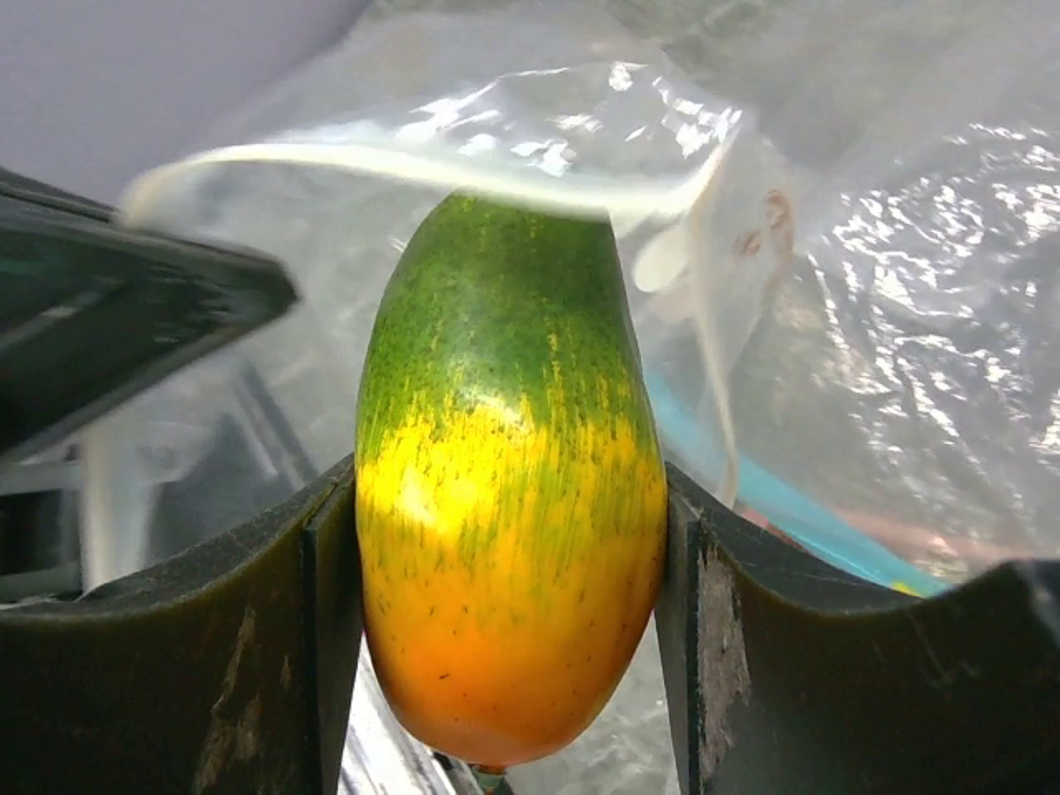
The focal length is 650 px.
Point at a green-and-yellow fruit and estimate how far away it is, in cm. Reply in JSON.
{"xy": [514, 476], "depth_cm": 10.1}
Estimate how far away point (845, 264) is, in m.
0.306
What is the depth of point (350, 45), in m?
0.510
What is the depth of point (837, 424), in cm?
29.4
